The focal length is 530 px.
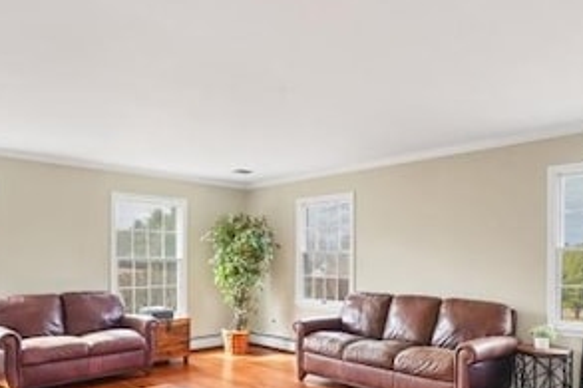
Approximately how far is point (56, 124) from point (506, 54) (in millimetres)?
3687

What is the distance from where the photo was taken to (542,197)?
15.5ft

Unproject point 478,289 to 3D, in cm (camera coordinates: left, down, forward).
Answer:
(-186, 96, 508)

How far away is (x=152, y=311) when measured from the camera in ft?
21.1

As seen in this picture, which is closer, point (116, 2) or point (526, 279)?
point (116, 2)

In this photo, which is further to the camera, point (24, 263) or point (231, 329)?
point (231, 329)

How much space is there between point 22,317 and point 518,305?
16.2 ft

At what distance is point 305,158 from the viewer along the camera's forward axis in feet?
20.4

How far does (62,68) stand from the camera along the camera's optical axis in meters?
3.53

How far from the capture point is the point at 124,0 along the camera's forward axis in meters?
2.66

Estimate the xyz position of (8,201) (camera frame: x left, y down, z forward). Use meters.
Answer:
(3.00, 0.14, 5.97)

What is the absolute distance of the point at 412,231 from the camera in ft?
19.0

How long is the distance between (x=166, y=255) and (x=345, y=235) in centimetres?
245

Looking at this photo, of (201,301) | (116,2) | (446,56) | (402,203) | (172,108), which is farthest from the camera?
(201,301)

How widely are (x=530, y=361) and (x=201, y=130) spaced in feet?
11.8

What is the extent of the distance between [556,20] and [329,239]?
449 centimetres

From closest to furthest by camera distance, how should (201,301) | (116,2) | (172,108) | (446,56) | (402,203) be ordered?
(116,2), (446,56), (172,108), (402,203), (201,301)

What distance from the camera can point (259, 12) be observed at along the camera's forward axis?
2.72 metres

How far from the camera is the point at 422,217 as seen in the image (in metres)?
5.70

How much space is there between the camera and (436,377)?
421 centimetres

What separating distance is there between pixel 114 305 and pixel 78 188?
1436 mm

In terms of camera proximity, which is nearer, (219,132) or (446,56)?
(446,56)

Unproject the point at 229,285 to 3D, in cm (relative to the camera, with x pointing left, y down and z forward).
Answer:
(82, 129, 723)
